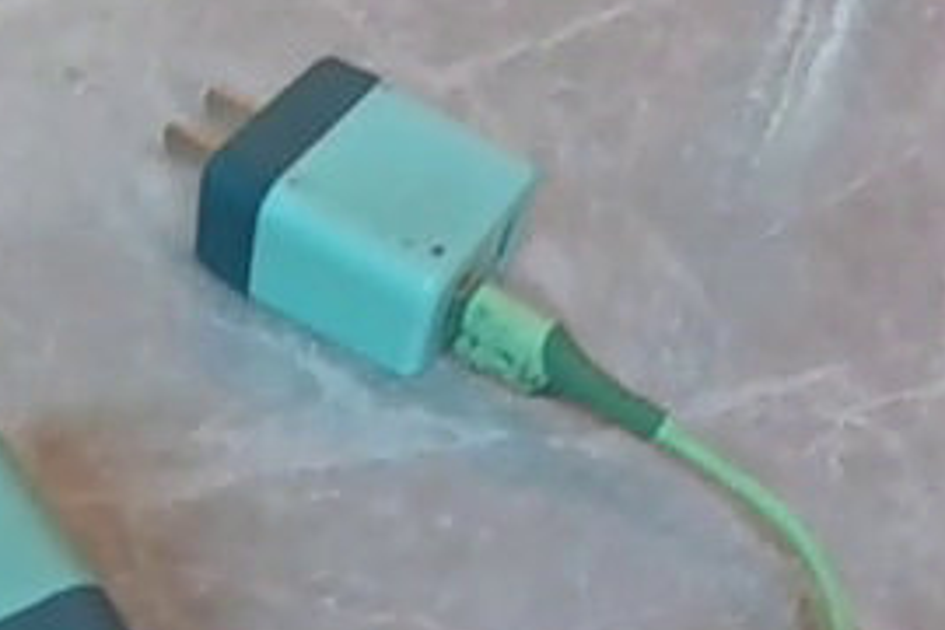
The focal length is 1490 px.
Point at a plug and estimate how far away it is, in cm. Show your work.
Position in the image: (355, 208)
Endpoints: (273, 308), (394, 92)
Size in pixels = √((394 - 273)² + (308 - 92)²) = 248 px
Actual size ≈ 4.2 cm
Depth = focal length × actual size / size in pixels = 1490 × 4.2 / 248 = 25.2 cm
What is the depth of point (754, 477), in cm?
23.4
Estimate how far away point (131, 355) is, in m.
0.24
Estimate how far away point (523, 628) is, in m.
0.21
